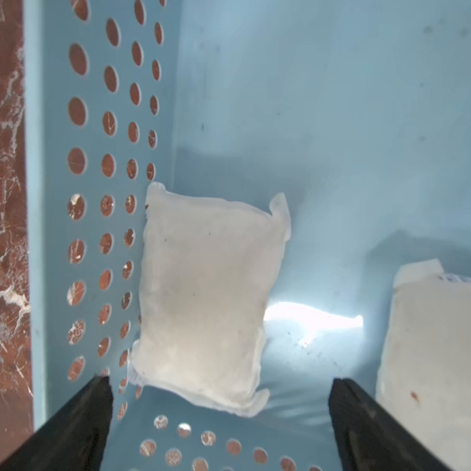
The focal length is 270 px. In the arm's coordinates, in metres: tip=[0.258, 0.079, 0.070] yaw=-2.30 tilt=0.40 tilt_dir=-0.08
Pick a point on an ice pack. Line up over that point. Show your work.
Ice pack: pixel (206, 293)
Spot straight below the gripper: (239, 338)
Gap right in the image ≈ -0.017 m
Gap up in the image ≈ 0.020 m
Image right, in the arm's axes = (cos(yaw), sin(yaw)) = (cos(-2.30), sin(-2.30)) = (-0.666, -0.746)
Image up, in the arm's axes = (-sin(yaw), cos(yaw)) = (0.746, -0.666)
Move = gap right × image right + gap up × image up = -0.017 × (-0.666, -0.746) + 0.020 × (0.746, -0.666) = (0.026, -0.001) m
New position = tip + move = (0.258, 0.079) + (0.026, -0.001) = (0.284, 0.078) m
Distance to move = √(0.026² + (-0.001)²) = 0.026 m
Lined up already (within 0.02 m)? 0.026 ≥ 0.02, so no
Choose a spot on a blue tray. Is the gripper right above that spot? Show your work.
Blue tray: pixel (382, 101)
Spot straight below the gripper: (239, 338)
Gap right in the image ≈ 0.062 m
Gap up in the image ≈ 0.106 m
Image right, in the arm's axes = (cos(yaw), sin(yaw)) = (cos(-2.30), sin(-2.30)) = (-0.666, -0.746)
Image up, in the arm's axes = (-sin(yaw), cos(yaw)) = (0.746, -0.666)
Move = gap right × image right + gap up × image up = 0.062 × (-0.666, -0.746) + 0.106 × (0.746, -0.666) = (0.038, -0.117) m
New position = tip + move = (0.258, 0.079) + (0.038, -0.117) = (0.296, -0.038) m
Distance to move = √(0.038² + (-0.117)²) = 0.123 m
Lined up (within 0.02 m)? 0.123 ≥ 0.02, so no
